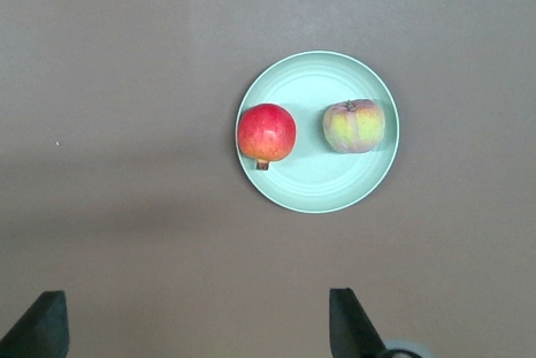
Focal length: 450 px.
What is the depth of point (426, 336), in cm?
67.5
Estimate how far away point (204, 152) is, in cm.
64.8
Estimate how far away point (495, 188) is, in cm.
64.3
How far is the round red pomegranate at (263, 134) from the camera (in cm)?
58.3
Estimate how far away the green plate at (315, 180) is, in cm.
63.4
